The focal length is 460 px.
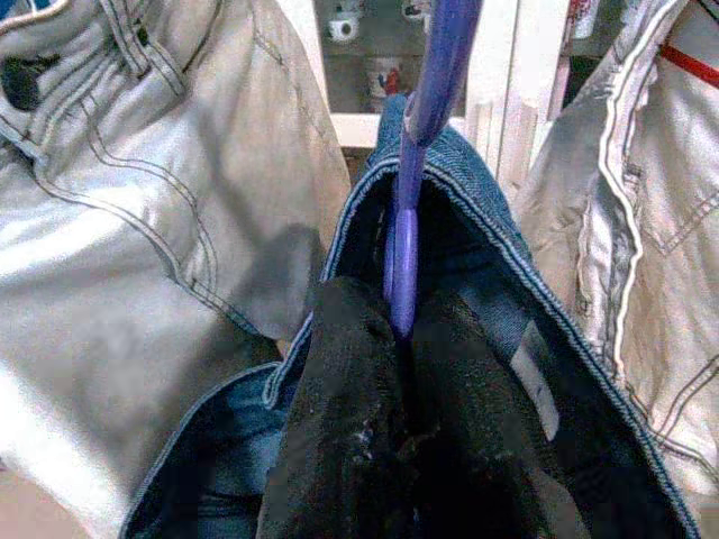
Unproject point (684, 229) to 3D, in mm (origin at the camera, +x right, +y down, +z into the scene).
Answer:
(182, -20, 254)

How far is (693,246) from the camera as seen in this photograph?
254 millimetres

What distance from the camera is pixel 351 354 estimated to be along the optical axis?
6.6cm

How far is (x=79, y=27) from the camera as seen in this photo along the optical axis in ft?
0.60

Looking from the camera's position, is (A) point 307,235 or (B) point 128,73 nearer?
(B) point 128,73

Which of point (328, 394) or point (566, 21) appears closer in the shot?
point (328, 394)

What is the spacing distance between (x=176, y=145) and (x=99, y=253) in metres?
0.08

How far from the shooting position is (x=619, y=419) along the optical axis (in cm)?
8.4

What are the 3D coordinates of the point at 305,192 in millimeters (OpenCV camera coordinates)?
(-46, -63, 393)

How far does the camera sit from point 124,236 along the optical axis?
0.684 ft

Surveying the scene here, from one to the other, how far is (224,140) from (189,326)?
0.12m

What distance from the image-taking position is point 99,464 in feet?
0.67

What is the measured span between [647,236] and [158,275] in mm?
283

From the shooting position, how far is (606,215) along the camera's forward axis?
262mm

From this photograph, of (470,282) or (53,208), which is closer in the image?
(470,282)

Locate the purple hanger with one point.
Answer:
(417,168)

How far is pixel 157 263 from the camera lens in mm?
233

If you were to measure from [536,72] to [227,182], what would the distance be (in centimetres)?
54.8
